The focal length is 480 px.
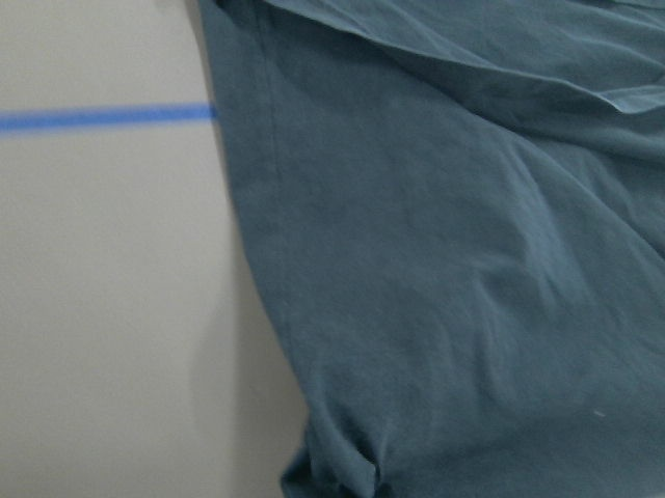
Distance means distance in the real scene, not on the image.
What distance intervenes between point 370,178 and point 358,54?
83 mm

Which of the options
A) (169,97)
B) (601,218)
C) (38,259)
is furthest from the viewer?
(601,218)

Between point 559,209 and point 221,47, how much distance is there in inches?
8.76

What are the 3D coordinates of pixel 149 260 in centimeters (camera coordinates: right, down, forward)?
(-9.1, 0.5, 23.8)

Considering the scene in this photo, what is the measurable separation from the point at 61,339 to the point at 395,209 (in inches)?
7.02

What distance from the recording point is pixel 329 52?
0.294 meters

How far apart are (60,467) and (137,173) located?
0.466 ft

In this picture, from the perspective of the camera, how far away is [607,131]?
0.315 m

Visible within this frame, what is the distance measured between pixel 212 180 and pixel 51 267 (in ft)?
0.289

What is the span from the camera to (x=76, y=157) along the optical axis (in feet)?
0.826

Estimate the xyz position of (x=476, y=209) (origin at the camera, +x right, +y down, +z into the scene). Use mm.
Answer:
(81, -24, 273)

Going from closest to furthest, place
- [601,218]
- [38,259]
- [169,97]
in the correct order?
[38,259] → [169,97] → [601,218]

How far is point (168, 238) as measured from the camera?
24.4 centimetres

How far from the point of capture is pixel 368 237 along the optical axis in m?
0.259

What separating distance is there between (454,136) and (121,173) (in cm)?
19.0

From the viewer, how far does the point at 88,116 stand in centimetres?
26.0

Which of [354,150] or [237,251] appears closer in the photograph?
[237,251]

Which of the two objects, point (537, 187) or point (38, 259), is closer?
point (38, 259)

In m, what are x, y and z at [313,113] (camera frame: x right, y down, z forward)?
(-0.012, -0.081, 0.283)

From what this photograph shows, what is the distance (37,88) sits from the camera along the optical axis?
10.30 inches

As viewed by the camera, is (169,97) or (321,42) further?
(321,42)

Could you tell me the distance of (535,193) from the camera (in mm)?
287

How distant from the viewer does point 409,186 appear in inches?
10.87
